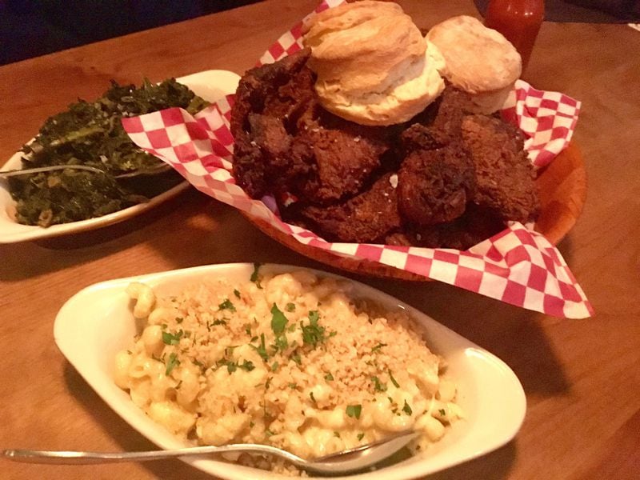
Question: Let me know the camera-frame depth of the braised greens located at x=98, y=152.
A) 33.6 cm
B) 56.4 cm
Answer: B

